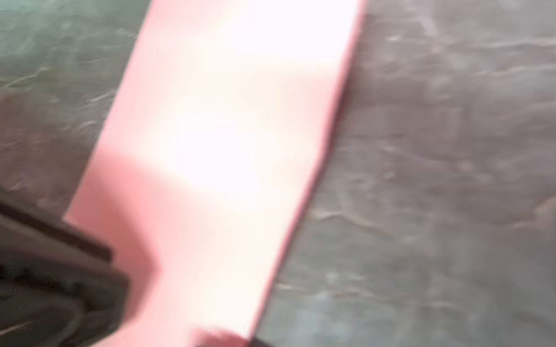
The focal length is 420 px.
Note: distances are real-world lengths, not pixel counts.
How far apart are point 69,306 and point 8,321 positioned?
1.7 centimetres

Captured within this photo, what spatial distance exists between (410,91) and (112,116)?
0.327 feet

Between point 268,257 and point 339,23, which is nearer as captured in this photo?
point 268,257

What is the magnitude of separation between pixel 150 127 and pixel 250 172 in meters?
0.040

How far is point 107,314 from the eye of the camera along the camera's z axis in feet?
0.326

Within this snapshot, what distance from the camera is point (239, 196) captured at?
121 millimetres

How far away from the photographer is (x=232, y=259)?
4.49 inches

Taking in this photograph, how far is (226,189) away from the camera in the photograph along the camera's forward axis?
123mm

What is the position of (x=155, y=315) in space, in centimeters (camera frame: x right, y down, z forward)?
(-3.3, 3.6, 11.0)

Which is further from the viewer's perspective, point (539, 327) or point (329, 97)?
point (329, 97)

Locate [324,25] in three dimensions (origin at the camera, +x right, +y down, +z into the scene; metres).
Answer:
(0.014, -0.046, 0.142)

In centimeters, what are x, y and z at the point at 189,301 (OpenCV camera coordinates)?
(-2.4, 3.2, 11.1)

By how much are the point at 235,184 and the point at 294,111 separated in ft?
0.092

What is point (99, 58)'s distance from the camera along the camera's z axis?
0.552 feet

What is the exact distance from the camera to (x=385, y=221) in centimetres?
11.6

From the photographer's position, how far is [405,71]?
139mm

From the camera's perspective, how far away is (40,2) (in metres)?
0.202

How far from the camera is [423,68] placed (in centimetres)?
13.8

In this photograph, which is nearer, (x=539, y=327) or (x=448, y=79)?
(x=539, y=327)

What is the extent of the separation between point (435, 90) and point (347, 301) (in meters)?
0.065
